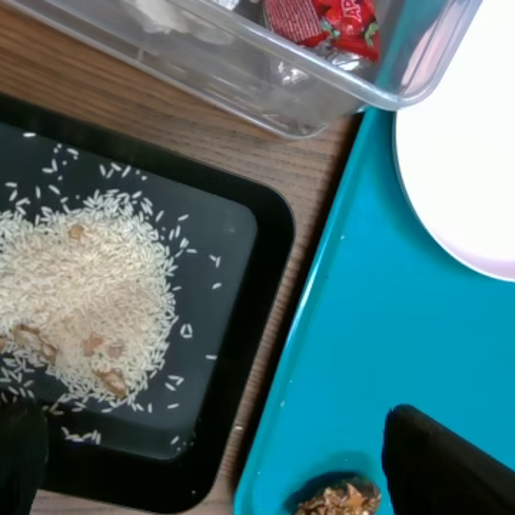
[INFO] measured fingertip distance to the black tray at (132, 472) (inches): 8.2
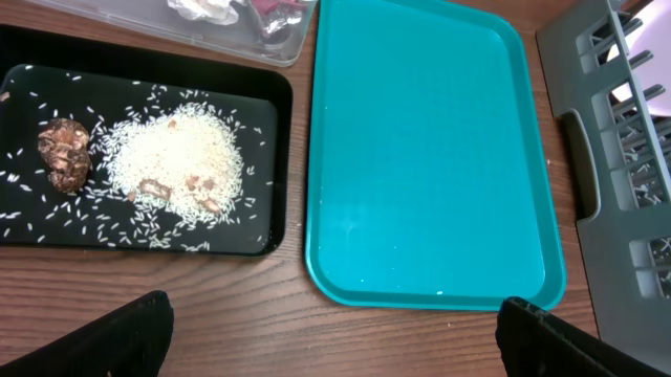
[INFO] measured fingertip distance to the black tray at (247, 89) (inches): 12.1
